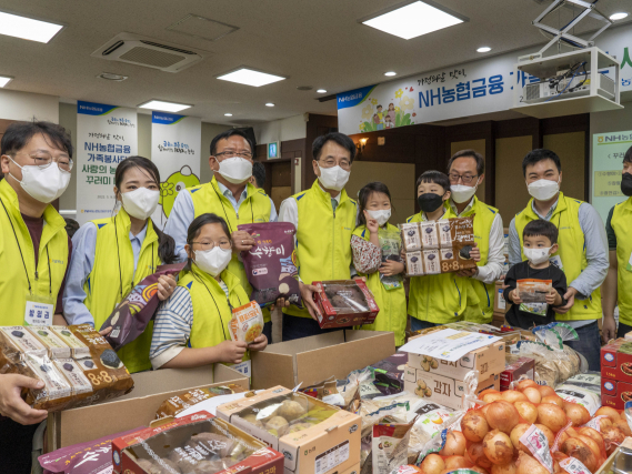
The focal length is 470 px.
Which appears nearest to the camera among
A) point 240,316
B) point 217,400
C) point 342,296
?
point 217,400

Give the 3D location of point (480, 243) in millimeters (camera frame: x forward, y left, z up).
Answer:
(2585, -911, -37)

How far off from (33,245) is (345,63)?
4.45 m

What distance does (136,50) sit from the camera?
494cm

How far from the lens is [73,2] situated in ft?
12.9

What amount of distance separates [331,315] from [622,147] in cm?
345

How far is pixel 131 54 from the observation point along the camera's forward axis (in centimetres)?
506

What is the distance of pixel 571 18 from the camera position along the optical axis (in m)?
3.84

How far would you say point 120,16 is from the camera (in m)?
4.21

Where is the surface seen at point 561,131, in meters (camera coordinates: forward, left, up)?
(6.59, -3.49, 1.50)

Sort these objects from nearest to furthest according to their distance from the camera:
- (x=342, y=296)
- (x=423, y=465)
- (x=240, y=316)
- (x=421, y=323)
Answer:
1. (x=423, y=465)
2. (x=240, y=316)
3. (x=342, y=296)
4. (x=421, y=323)

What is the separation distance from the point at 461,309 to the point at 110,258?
1744 millimetres

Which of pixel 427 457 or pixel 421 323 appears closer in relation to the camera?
pixel 427 457

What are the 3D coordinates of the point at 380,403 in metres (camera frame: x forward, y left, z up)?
(1.55, -0.21, -0.55)

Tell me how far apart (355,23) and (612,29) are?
2.27 metres

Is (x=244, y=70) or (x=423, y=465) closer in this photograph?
(x=423, y=465)

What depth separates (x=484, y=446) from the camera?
1.04 metres

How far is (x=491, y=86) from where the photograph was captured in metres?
5.01

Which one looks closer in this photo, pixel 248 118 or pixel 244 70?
pixel 244 70

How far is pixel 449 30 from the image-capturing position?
4.33 metres

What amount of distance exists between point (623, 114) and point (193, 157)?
252 inches

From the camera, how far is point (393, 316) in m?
2.47

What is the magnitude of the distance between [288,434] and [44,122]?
1.51 m
